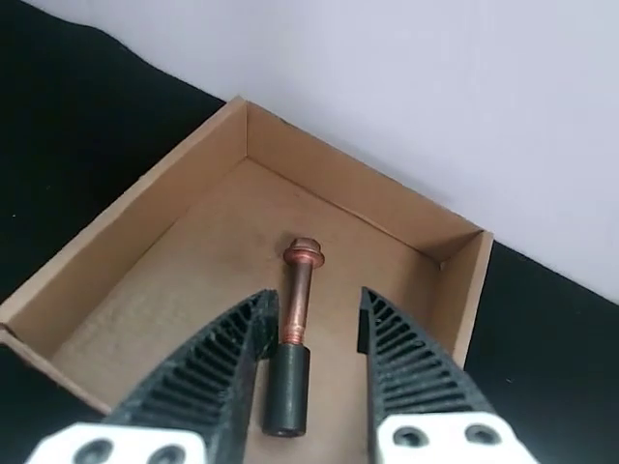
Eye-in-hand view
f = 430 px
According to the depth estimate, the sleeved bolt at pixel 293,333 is 19 cm from the camera.
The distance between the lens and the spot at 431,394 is 9 cm.
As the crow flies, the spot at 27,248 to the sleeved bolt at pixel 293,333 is 13 cm.
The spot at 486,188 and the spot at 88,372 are 23 cm apart.
